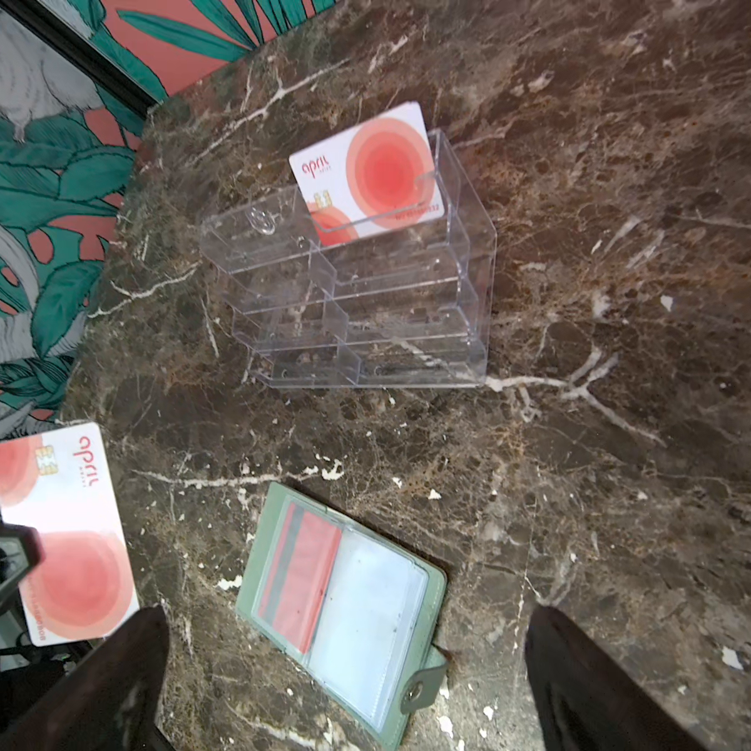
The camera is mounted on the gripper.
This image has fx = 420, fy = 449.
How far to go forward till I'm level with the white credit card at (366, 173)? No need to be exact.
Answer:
21 centimeters
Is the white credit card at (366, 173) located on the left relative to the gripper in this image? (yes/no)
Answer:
No
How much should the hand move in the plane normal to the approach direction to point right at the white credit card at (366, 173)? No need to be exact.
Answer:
Right: 2 centimeters, then up: 8 centimeters
